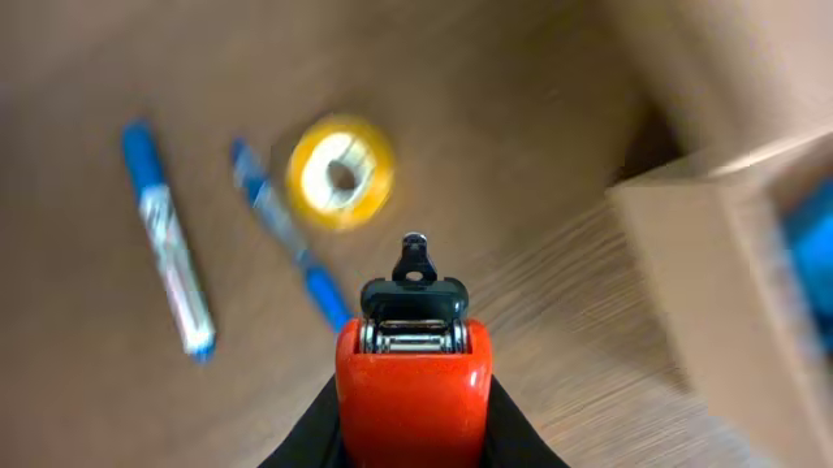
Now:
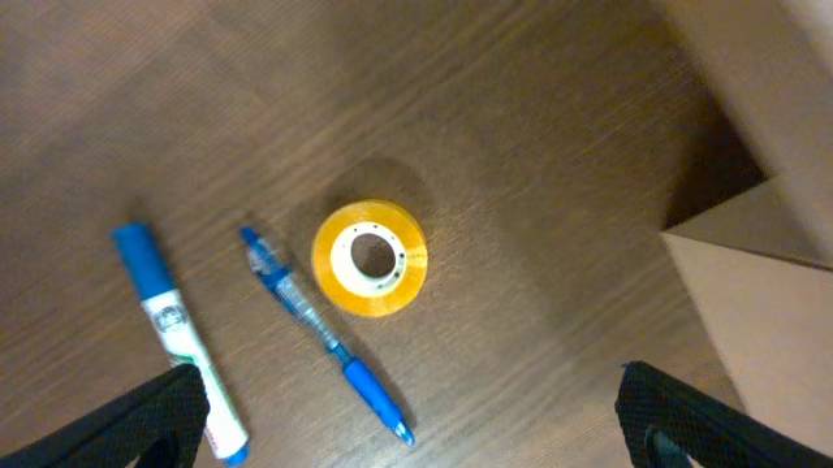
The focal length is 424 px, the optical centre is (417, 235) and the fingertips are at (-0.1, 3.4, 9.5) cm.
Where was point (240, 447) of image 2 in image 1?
[206, 341]
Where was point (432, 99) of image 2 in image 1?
[414, 42]
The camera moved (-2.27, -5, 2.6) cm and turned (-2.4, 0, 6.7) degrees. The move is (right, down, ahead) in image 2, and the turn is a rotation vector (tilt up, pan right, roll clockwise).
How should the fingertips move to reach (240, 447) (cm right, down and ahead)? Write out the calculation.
In image 1: (206, 341)
Lens distortion: small
Without the rotation = (206, 341) rotated by (2.4, 0, -6.7) degrees = (221, 346)
Disparity in y = 346 − 447 = -101 px
Pixels from centre = 346 − 235 = 111 px
Depth = (focal length × move down − pixels from centre × move ahead) / disparity = (424 × (-5) − 111 × 2.6) / (-101) = (-2120 − 288.6) / (-101) = -2408.6 / (-101) = 23.8 cm
Right of the camera ≈ -10.1 cm
Down from the camera ≈ 12.0 cm
From the fingertips = (right, down, depth) − fingertips = (-10.1, 12.0, 23.8) − (-0.1, 3.4, 9.5) = (-10.0, 8.6, 14.3) cm
Between the fingers? no
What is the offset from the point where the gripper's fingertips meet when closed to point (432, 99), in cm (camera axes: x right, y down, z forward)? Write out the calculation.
In image 1: (414, 42)
Lens distortion: small
Without the rotation = (414, 42) rotated by (2.4, 0, -6.7) degrees = (390, 22)
Disparity in y = 22 − 99 = -77 px
Pixels from centre = 22 − 235 = -213 px
Depth = (focal length × move down − pixels from centre × move ahead) / disparity = (424 × (-5) − (-213) × 2.6) / (-77) = (-2120 − (-553.8)) / (-77) = -1566.2 / (-77) = 20.3 cm
Right of the camera = (x − centre x) × depth / focal length = (432 − 417) × 20.3 / 424 = 0.7 cm
Down from the camera = (y − centre y) × depth / focal length = (99 − 235) × 20.3 / 424 = -6.5 cm
From the fingertips = (right, down, depth) − fingertips = (0.7, -6.5, 20.3) − (-0.1, 3.4, 9.5) = (0.8, -9.9, 10.8) cm
Between the fingers? no
